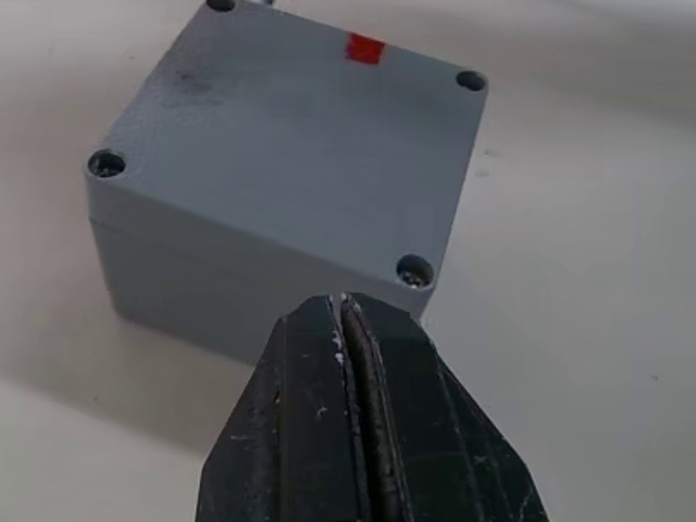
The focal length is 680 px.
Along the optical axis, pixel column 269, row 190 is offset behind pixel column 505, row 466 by 7 centimetres.
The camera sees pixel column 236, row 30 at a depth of 17 centimetres.
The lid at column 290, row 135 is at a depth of 15 centimetres.
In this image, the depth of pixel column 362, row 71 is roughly 17 centimetres.
